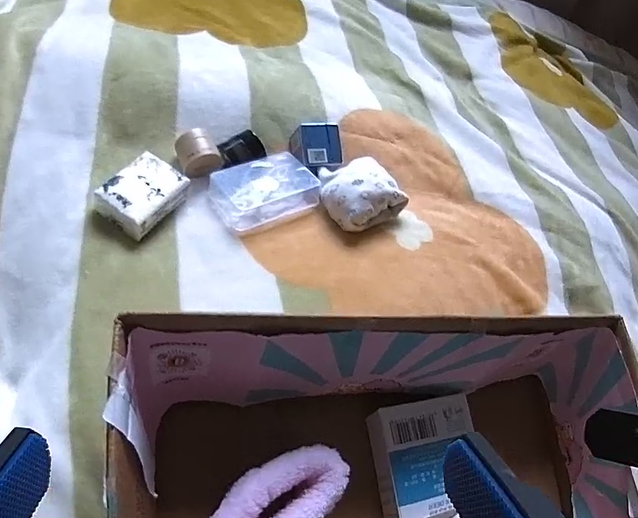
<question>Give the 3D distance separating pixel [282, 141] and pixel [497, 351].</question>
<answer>23.9 centimetres or so.</answer>
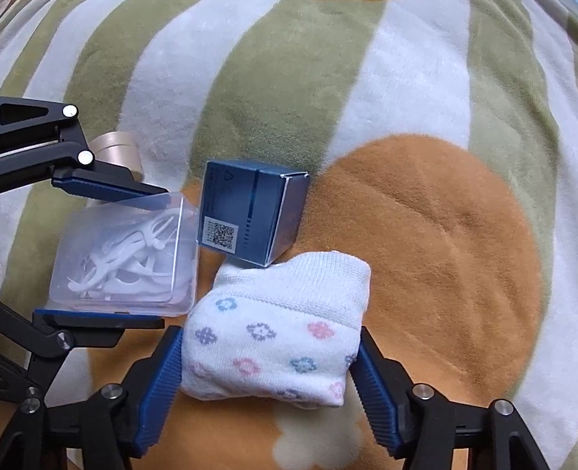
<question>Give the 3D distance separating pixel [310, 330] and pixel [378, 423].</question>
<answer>3.8 centimetres or so.</answer>
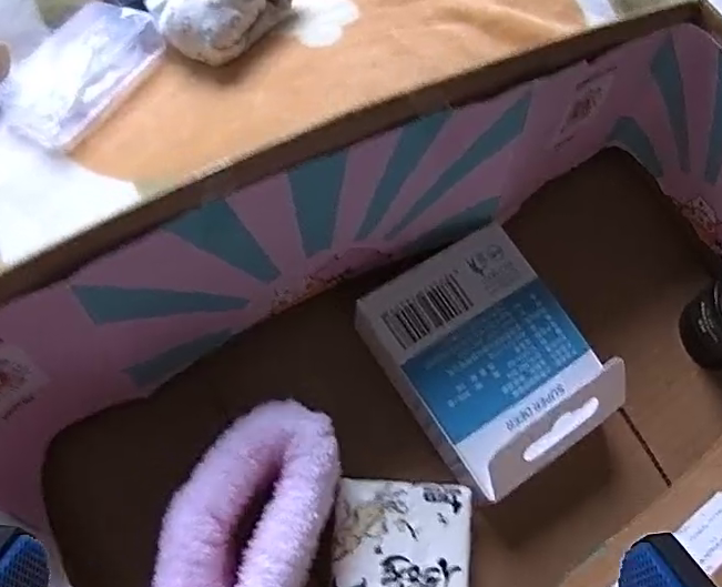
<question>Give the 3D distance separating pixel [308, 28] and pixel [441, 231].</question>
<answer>14.2 centimetres or so.</answer>
